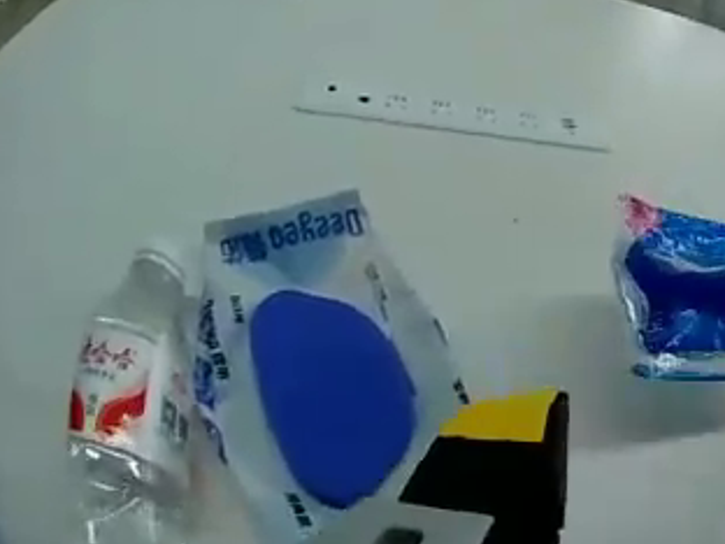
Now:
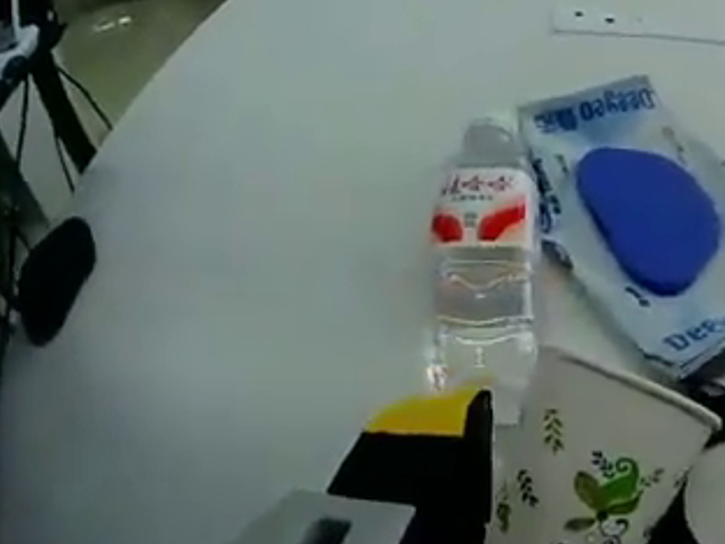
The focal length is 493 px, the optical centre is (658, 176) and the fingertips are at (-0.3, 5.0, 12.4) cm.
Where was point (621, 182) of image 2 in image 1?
[298, 343]
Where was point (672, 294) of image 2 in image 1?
[340, 507]
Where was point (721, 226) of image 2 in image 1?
[415, 416]
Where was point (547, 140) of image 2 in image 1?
[229, 273]
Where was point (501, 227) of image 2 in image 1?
[116, 419]
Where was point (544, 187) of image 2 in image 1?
[212, 341]
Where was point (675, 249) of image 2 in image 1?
[350, 445]
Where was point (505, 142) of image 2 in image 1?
[165, 284]
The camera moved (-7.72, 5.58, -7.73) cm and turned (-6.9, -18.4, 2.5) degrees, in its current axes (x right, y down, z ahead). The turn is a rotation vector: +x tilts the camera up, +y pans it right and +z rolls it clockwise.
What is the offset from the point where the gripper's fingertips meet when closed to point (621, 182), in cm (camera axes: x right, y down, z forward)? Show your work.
In image 1: (298, 343)
Lens distortion: too large to triangulate
Depth: about 30.2 cm
Right of the camera = (x - centre x) * depth / focal length = (621 - 658) * 30.2 / 493 = -2.3 cm
Down from the camera = (y - centre y) * depth / focal length = (182 - 176) * 30.2 / 493 = 0.4 cm
From the fingertips = (right, down, depth) - fingertips = (-2.3, 0.4, 30.2) - (-0.3, 5.0, 12.4) = (-2.0, -4.6, 17.8) cm
If I closed now, would that point be between the fingertips? no
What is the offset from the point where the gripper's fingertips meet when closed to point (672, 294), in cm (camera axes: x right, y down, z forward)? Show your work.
In image 1: (340, 507)
Lens distortion: too large to triangulate
Depth: about 25.9 cm
Right of the camera = (x - centre x) * depth / focal length = (672 - 658) * 25.9 / 493 = 0.7 cm
Down from the camera = (y - centre y) * depth / focal length = (294 - 176) * 25.9 / 493 = 6.2 cm
From the fingertips = (right, down, depth) - fingertips = (0.7, 6.2, 25.9) - (-0.3, 5.0, 12.4) = (1.0, 1.2, 13.5) cm
If I closed now, would that point be between the fingertips? no
